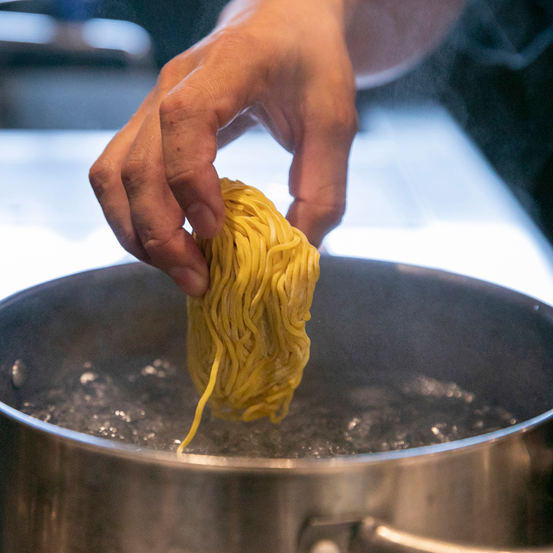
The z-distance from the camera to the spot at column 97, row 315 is 20.8 inches.
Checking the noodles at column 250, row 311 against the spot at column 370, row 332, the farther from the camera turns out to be the spot at column 370, row 332.
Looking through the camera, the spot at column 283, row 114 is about 20.7 inches away.
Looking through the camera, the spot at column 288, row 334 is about 18.9 inches away.
